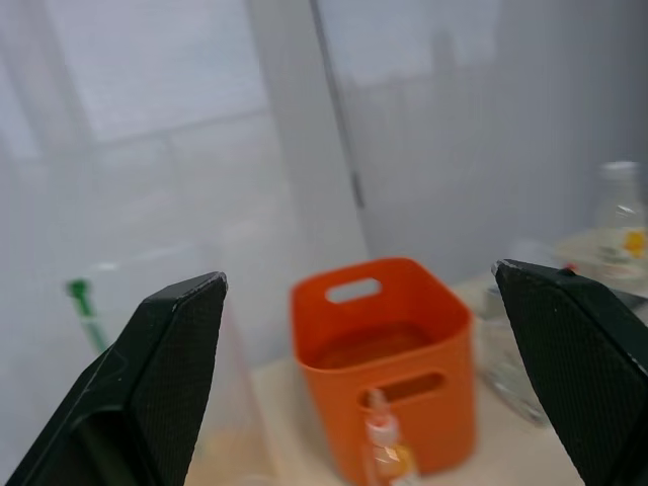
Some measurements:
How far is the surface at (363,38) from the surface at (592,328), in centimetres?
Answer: 80.9 cm
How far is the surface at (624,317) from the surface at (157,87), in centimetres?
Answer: 65.8 cm
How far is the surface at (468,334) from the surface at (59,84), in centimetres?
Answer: 62.7 cm
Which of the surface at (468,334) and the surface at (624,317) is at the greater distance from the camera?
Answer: The surface at (468,334)
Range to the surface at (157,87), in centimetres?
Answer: 59.8 cm
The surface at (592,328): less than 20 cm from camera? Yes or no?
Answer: Yes
